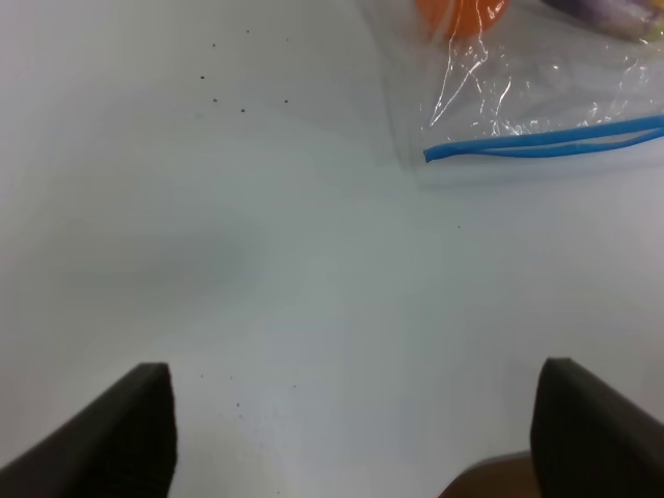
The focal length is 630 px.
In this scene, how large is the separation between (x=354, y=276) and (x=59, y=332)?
175 millimetres

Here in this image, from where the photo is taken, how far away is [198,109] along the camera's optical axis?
46.2 centimetres

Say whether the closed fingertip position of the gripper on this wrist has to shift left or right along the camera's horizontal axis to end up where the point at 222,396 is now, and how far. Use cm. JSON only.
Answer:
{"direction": "left", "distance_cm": 6.6}

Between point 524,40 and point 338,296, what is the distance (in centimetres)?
26.6

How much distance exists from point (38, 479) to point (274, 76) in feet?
1.414

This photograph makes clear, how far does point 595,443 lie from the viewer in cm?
9.9

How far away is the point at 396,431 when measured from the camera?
0.331 metres

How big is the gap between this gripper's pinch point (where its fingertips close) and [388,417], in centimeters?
22.0

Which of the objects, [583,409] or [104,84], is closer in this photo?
[583,409]

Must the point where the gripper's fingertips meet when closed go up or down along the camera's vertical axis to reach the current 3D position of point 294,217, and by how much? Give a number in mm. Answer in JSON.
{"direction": "up", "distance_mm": 54}

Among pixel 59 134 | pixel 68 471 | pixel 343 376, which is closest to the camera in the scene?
pixel 68 471

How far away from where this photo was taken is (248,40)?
1.633 ft

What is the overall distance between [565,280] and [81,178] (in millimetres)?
323

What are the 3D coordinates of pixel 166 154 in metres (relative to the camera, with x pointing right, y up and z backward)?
(-0.120, 0.069, -0.443)

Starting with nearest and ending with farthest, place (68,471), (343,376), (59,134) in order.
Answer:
(68,471)
(343,376)
(59,134)

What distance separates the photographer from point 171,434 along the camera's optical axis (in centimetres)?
12.4

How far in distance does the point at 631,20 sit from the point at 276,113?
0.916ft

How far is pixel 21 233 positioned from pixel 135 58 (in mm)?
164

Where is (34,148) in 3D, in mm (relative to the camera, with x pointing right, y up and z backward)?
(-210, 72, -441)

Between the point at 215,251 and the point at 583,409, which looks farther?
the point at 215,251

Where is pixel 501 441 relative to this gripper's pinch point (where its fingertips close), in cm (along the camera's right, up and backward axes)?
(8.1, -6.7, -20.3)

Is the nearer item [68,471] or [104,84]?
[68,471]

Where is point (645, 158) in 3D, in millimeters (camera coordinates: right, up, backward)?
(219, 67, -451)

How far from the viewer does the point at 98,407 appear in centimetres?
10.3

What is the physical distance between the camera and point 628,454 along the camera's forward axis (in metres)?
0.089

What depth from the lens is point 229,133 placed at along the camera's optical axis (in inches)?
17.89

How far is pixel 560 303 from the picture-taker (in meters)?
0.378
